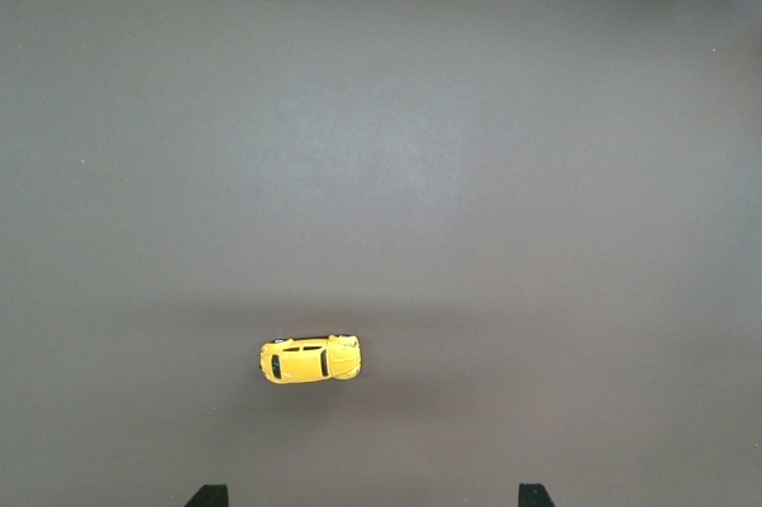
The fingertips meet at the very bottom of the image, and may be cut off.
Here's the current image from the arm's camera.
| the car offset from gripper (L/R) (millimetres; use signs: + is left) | 89 |
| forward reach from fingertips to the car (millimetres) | 342 |
